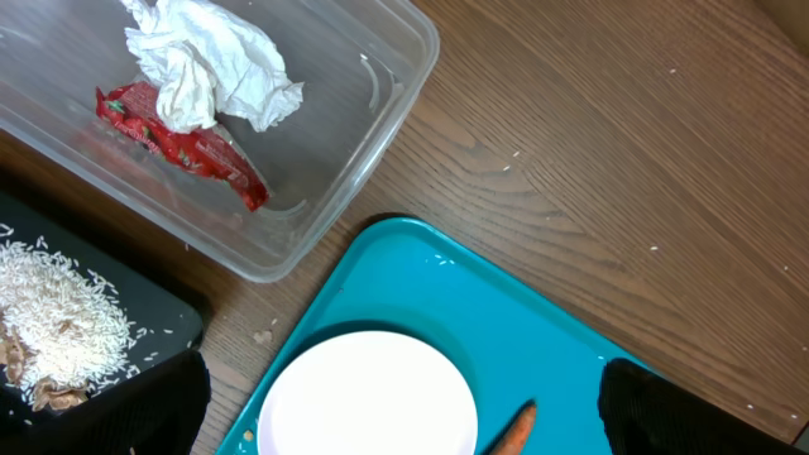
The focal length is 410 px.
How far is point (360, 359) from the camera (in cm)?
35.5
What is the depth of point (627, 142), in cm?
36.9
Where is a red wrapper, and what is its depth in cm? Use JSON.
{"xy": [191, 152], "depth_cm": 29.2}
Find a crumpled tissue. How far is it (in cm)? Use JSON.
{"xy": [209, 63], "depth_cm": 27.9}
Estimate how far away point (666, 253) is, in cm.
38.7
